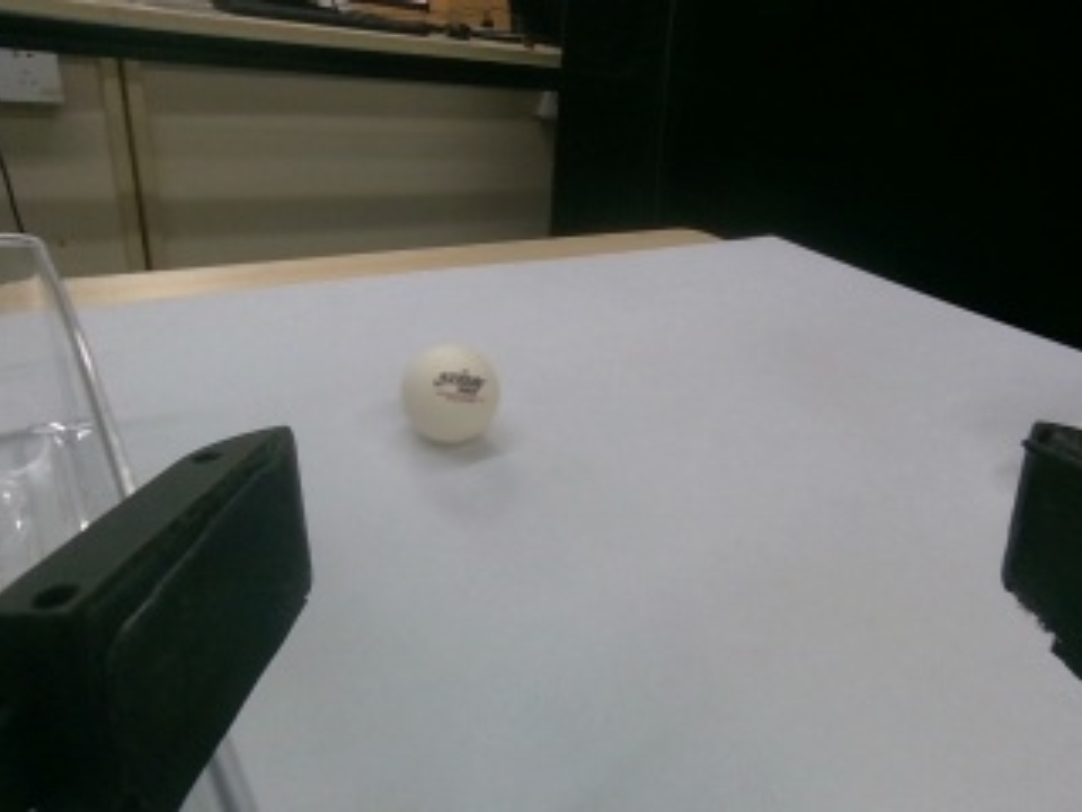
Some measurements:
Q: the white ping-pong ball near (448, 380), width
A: 1.4 inches.
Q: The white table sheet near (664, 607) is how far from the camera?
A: 9.4 inches.
